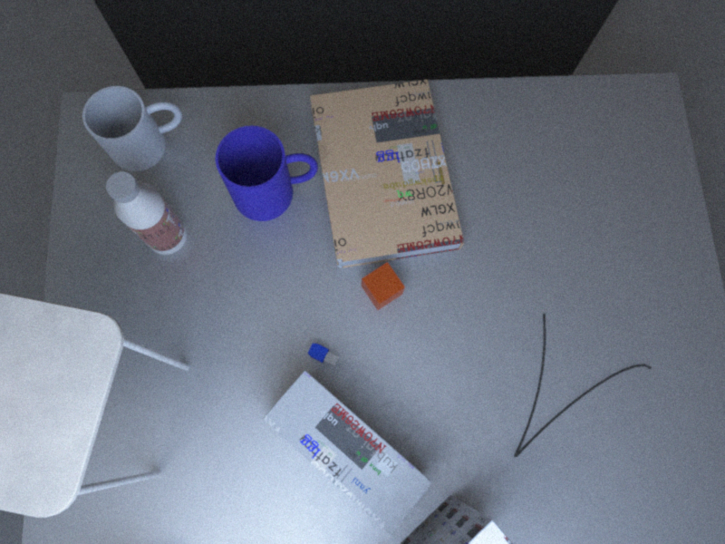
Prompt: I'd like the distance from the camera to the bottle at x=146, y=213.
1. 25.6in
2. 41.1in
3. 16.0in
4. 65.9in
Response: 1

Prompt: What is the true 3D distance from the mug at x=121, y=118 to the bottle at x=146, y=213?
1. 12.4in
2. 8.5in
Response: 2

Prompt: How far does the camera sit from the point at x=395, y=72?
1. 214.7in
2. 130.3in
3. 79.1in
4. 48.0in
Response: 4

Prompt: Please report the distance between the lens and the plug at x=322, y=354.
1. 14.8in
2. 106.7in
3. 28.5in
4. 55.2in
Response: 3

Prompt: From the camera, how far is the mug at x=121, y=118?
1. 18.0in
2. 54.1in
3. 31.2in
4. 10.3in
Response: 3

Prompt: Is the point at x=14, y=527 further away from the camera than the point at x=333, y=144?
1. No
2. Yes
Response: 2

